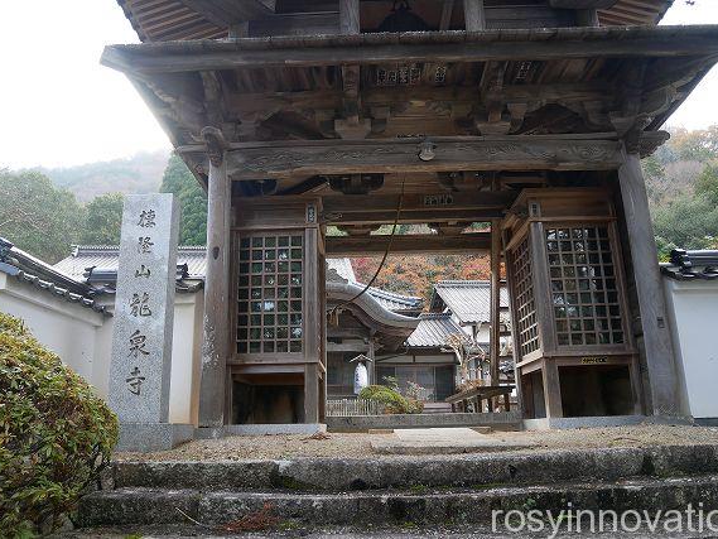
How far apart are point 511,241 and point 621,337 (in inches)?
96.0

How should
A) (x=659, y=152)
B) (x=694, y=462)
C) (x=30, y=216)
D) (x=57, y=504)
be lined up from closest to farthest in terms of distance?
(x=57, y=504) → (x=694, y=462) → (x=30, y=216) → (x=659, y=152)

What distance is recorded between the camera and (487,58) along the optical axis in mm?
6321

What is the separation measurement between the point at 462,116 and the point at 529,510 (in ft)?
17.8

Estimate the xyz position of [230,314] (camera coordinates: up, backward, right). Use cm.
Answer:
(-61, -752, -173)

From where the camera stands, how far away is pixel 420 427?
933 cm

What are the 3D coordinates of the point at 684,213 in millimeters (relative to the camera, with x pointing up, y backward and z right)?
(3468, -35637, 20316)

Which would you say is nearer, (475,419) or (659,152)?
(475,419)

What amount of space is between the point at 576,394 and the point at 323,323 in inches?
163

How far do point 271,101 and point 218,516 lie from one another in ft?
17.4

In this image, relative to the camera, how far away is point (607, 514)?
352 cm

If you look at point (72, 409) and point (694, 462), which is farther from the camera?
point (694, 462)

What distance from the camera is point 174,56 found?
20.5 feet

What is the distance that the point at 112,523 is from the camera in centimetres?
345

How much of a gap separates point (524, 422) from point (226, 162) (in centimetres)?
578

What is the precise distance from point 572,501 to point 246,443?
3.17m

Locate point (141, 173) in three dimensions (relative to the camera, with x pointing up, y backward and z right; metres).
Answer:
(12.89, -74.76, -29.18)

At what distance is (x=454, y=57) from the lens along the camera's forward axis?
6315 millimetres

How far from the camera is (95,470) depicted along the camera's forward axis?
12.0 feet

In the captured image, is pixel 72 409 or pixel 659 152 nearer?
pixel 72 409

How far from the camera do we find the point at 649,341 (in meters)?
6.77

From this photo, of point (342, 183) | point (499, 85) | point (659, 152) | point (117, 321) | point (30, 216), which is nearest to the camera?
point (117, 321)

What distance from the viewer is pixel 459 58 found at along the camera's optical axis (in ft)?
20.7
